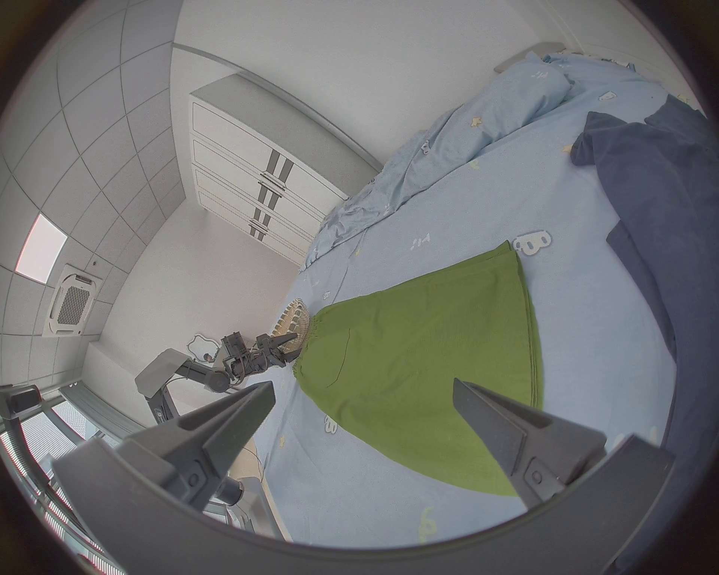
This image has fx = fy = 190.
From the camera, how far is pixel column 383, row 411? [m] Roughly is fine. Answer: Somewhere near 0.23m.
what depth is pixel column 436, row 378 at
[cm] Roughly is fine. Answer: I'd say 21cm.
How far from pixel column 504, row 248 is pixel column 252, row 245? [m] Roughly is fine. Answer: ~3.92m
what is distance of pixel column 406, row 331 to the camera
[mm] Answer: Depth: 283mm.
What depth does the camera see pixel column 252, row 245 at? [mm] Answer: I'd estimate 3374mm.
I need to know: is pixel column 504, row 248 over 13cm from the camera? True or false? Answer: True
